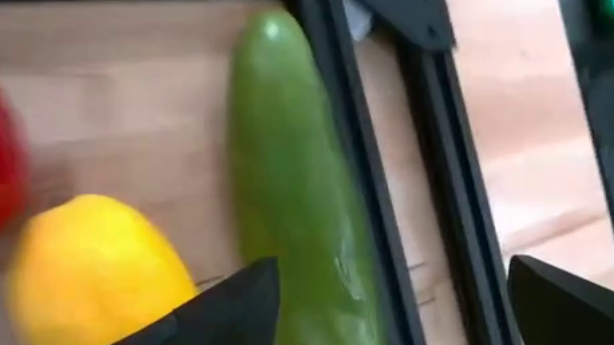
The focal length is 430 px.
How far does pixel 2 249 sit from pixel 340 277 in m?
0.120

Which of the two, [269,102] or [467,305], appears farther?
[467,305]

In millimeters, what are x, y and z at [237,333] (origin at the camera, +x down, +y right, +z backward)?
(29, -12, -78)

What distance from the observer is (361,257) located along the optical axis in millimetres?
168

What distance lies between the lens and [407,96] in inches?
8.65

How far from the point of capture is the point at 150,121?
186 millimetres

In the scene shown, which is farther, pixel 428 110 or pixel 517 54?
pixel 517 54

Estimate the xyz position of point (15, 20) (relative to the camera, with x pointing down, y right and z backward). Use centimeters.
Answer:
(-5.5, -10.6, -17.7)

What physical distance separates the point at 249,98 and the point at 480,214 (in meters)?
0.126

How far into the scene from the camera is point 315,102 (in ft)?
0.567

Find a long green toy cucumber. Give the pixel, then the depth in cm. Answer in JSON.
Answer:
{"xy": [300, 199], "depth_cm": 16.4}

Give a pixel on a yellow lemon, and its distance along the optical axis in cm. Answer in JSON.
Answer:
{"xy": [94, 273], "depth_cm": 13.4}

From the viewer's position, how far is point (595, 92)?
4.494 feet

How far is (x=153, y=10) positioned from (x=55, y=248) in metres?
0.107

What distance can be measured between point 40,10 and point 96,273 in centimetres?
10.8

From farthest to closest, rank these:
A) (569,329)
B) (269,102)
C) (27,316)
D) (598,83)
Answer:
(598,83)
(269,102)
(27,316)
(569,329)

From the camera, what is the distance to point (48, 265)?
0.431 ft

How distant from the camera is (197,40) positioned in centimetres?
19.7

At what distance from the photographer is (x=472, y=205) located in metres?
0.211
